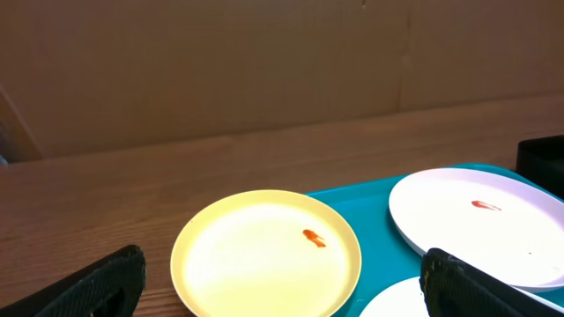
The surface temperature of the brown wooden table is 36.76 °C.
Give me the range from the camera to the yellow-green plate seen at (265, 254). I need it in centimetres. Answer in a sentence.
Its depth is about 30.7 cm.
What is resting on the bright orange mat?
The mat is teal, not orange.
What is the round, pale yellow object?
A plate.
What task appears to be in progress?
Possibly moving small red items between dishes.
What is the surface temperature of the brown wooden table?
The surface temperature of the brown wooden table is 36.76 °C.
